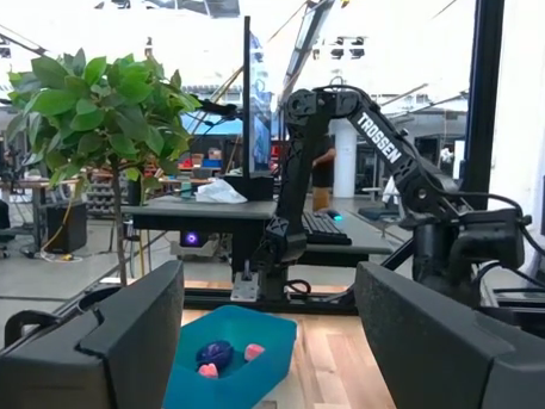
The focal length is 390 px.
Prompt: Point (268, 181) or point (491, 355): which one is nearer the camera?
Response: point (491, 355)

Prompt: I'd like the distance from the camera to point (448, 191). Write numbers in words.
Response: fifty-five centimetres

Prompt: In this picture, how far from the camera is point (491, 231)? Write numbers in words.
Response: fifty-one centimetres

